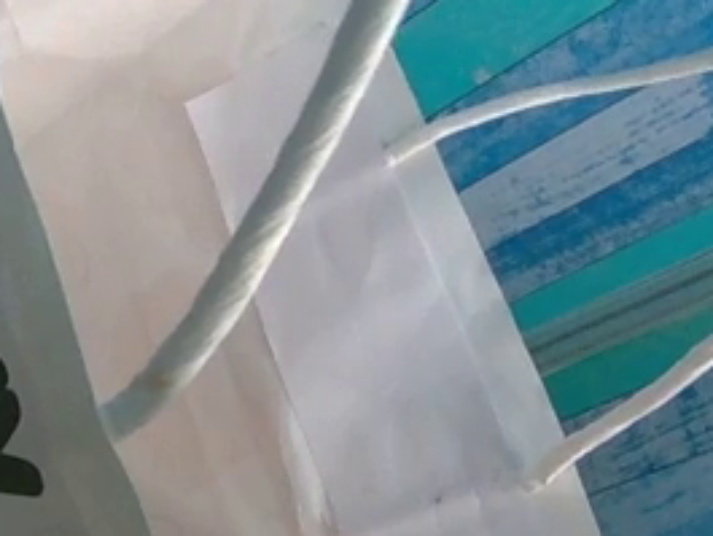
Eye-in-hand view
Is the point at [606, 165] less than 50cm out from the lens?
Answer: No.
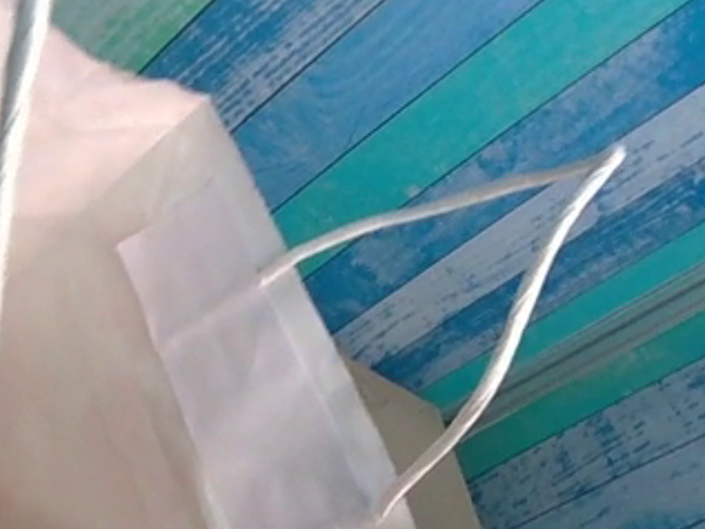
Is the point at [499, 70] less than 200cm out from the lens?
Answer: Yes.
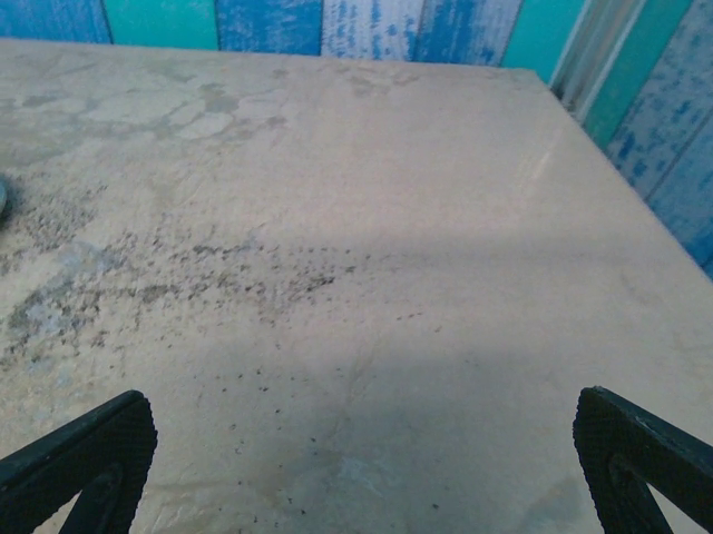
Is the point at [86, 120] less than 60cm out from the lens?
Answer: Yes.
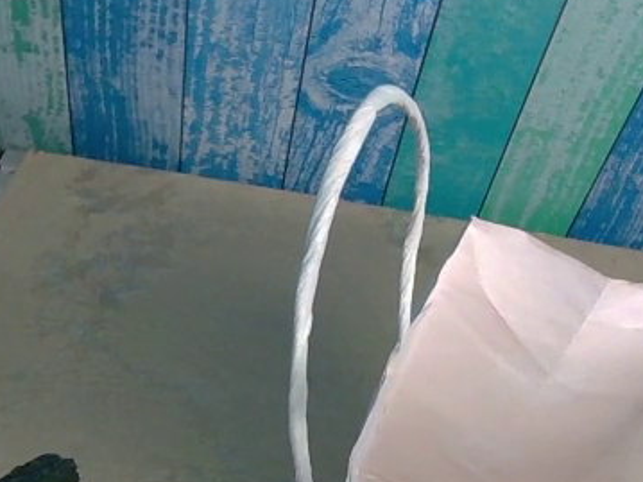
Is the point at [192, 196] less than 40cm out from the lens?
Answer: No.
